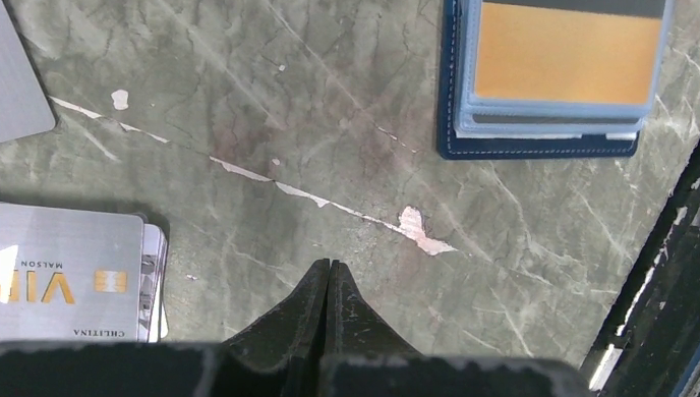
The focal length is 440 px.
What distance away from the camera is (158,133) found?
167 mm

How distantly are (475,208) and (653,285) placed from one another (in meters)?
0.120

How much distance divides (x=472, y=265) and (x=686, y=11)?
155mm

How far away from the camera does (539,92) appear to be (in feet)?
0.603

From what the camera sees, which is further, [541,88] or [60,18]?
[541,88]

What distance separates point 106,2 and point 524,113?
0.165m

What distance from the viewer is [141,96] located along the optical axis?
0.164 metres

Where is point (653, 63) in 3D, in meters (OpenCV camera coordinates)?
(0.134, -0.059, 0.194)

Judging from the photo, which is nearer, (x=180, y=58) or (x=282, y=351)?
(x=282, y=351)

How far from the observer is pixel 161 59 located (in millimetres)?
163

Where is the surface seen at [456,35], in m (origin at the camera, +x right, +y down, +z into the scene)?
(0.043, -0.066, 0.180)

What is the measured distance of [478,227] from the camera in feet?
0.674

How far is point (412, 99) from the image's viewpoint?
0.613ft

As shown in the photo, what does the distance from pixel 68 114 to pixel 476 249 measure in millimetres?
178

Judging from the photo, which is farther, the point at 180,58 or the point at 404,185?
the point at 404,185

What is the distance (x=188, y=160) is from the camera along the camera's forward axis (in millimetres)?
171

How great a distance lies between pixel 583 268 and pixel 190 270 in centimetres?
19.1

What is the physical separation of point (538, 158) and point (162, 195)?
6.47 inches

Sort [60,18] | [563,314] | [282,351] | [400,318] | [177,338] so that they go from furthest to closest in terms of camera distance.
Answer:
[563,314], [400,318], [177,338], [60,18], [282,351]

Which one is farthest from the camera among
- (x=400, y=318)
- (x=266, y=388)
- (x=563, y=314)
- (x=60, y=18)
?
(x=563, y=314)

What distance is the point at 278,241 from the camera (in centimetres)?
18.5

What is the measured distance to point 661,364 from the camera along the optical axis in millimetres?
247

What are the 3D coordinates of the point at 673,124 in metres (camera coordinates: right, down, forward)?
(0.161, -0.037, 0.219)
